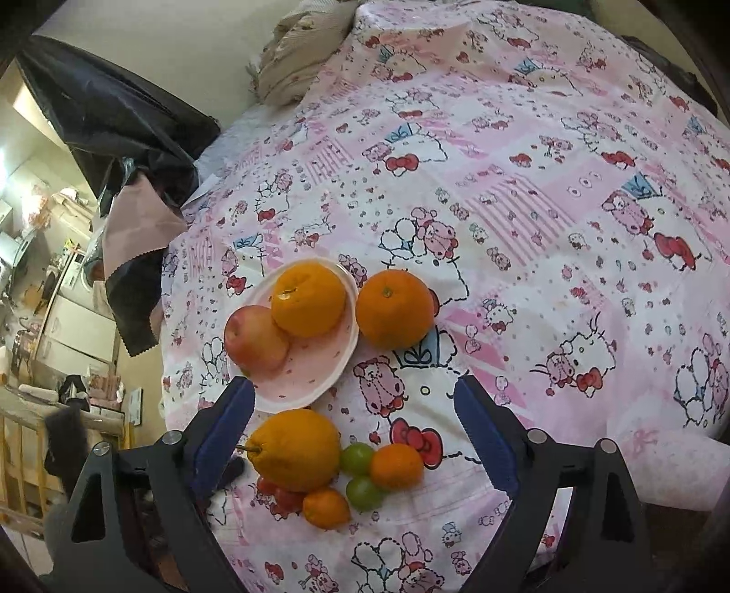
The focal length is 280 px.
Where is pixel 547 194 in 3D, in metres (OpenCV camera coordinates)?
(0.211, -0.119, 0.237)

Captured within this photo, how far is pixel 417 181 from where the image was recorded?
34.0cm

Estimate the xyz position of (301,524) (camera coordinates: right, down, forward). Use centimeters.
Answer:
(-5.4, 23.0, 22.2)

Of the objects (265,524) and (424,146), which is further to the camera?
(424,146)

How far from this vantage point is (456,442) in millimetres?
204

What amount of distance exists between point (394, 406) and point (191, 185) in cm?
84.9

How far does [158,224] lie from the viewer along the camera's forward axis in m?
0.57

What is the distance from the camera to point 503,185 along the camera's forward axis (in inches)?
10.65

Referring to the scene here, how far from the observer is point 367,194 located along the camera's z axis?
1.258 feet

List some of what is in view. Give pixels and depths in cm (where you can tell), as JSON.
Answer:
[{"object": "pink cartoon-print bedspread", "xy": [525, 192], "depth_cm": 25.2}, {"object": "large stemmed yellow-orange citrus", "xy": [294, 449], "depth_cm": 20.1}, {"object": "round orange", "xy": [308, 299], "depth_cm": 27.8}, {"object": "shallow pink-and-white plate", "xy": [315, 379]}, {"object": "red apple", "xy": [256, 339], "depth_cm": 29.2}]

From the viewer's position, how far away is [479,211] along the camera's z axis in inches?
10.87

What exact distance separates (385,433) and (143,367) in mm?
1941

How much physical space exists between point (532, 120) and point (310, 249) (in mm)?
390

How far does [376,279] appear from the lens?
23.9 cm

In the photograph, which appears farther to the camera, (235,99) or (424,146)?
(235,99)

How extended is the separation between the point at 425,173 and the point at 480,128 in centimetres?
12.3

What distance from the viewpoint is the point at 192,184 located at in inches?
28.21

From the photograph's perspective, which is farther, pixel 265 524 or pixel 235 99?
pixel 235 99
